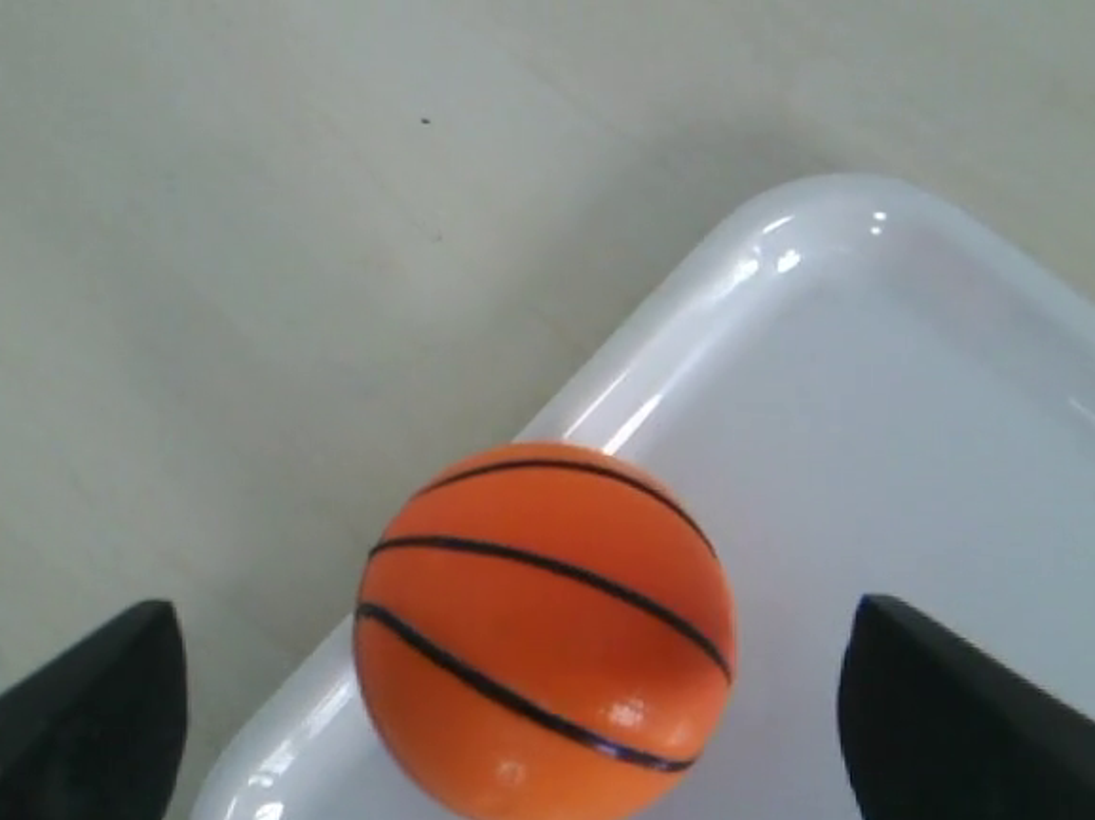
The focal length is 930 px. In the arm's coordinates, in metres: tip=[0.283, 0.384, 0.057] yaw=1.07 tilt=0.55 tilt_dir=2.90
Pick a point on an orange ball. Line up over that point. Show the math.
Orange ball: at (545, 636)
Where the gripper would land: (516, 663)
Error right in the picture ~ 0.004 m
Error up in the picture ~ 0.003 m
Picture right, in the arm's axes = (cos(yaw), sin(yaw)) = (cos(1.07), sin(1.07)) = (0.480, 0.877)
Picture up, in the arm's axes = (-sin(yaw), cos(yaw)) = (-0.877, 0.480)
Move = error right * picture right + error up * picture up = 0.004 * (0.480, 0.877) + 0.003 * (-0.877, 0.480) = (-0.001, 0.005) m
New position = tip + move = (0.283, 0.384) + (-0.001, 0.005) = (0.282, 0.389) m
Distance to move = sqrt((-0.001)**2 + 0.005**2) = 0.005 m
Lined up already (within 0.02 m)? 0.005 < 0.02, so yes
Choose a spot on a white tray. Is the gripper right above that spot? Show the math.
White tray: at (902, 420)
Where the gripper would land: (516, 663)
Error right in the picture ~ 0.068 m
Error up in the picture ~ 0.045 m
Picture right, in the arm's axes = (cos(yaw), sin(yaw)) = (cos(1.07), sin(1.07)) = (0.480, 0.877)
Picture up, in the arm's axes = (-sin(yaw), cos(yaw)) = (-0.877, 0.480)
Move = error right * picture right + error up * picture up = 0.068 * (0.480, 0.877) + 0.045 * (-0.877, 0.480) = (-0.007, 0.081) m
New position = tip + move = (0.283, 0.384) + (-0.007, 0.081) = (0.276, 0.465) m
Distance to move = sqrt((-0.007)**2 + 0.081**2) = 0.081 m
Lined up (within 0.02 m)? 0.081 >= 0.02, so no
